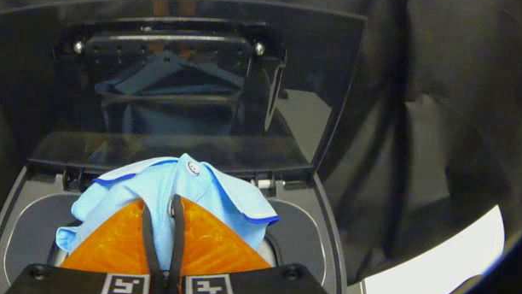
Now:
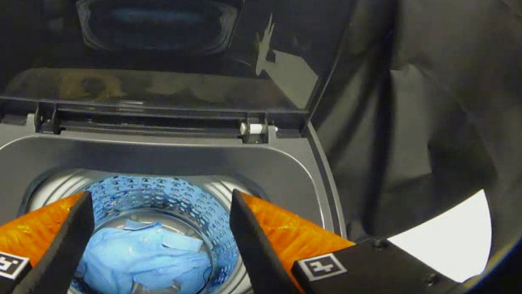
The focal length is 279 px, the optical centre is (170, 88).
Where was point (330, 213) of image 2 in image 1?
[332, 252]
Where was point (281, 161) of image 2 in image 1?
[288, 211]
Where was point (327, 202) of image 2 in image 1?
[330, 243]
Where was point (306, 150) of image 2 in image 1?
[312, 199]
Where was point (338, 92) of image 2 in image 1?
[356, 127]
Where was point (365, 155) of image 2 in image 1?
[384, 185]
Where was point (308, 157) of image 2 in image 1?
[313, 205]
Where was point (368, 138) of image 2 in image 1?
[386, 169]
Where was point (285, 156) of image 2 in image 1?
[291, 206]
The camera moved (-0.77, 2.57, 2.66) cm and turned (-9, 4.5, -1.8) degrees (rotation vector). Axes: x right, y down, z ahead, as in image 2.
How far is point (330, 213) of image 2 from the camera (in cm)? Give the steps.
Same point in image 1: (332, 252)
Lens distortion: too large to triangulate
Estimated depth ≈ 17.4 cm
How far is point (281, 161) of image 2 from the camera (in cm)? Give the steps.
Same point in image 1: (288, 211)
Lens distortion: too large to triangulate
Estimated depth ≈ 22.6 cm
